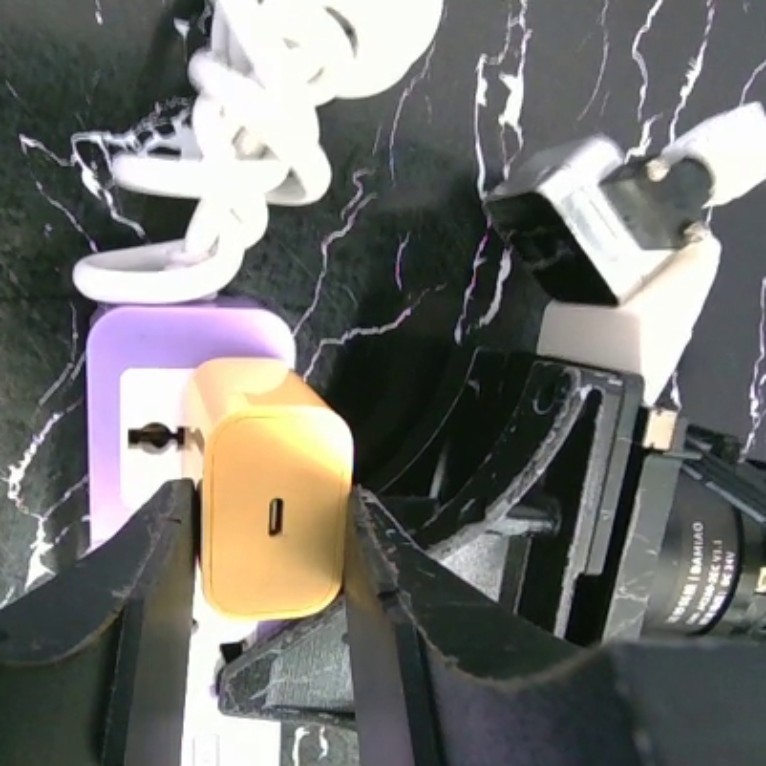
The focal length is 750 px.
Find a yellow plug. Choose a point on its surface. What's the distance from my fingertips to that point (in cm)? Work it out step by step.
Where the fingertips would meet: pixel (274, 510), depth ≈ 14.9 cm
Yellow plug: pixel (270, 449), depth ≈ 13.2 cm
Forward = object depth − fingertip depth = 13.2 − 14.9 = -1.7 cm
Right of the fingertips ≈ 0.0 cm
Down from the fingertips ≈ -1.3 cm
Distance = √(forward² + right² + down²) = √((-1.7)² + 0.0² + (-1.3)²) = 2.1 cm
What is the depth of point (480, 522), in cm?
17.4
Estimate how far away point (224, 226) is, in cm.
18.0
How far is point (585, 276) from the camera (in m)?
0.20
